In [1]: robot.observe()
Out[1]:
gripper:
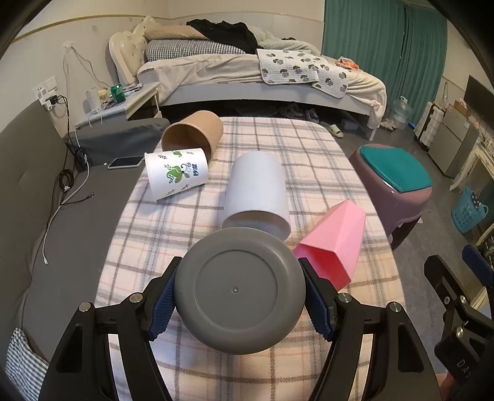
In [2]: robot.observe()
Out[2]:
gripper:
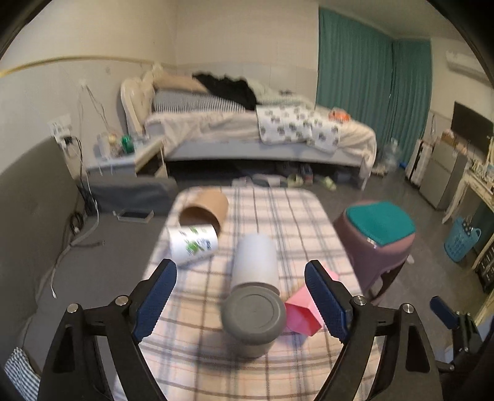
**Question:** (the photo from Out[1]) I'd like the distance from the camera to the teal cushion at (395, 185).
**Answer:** Estimated at 35.4 cm.

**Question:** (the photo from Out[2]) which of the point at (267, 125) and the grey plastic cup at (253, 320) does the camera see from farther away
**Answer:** Probably the point at (267, 125).

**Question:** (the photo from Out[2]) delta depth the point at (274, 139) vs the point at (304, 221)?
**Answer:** Approximately 88.6 cm.

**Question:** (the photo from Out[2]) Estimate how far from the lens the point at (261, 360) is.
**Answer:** Depth: 19.8 cm.

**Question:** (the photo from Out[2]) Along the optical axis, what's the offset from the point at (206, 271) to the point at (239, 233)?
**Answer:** The point at (239, 233) is 7.9 cm farther back.

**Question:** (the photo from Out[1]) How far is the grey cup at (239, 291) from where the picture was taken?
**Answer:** Estimated at 8.2 cm.

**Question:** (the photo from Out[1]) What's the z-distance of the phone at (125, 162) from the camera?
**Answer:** Looks like 65.0 cm.

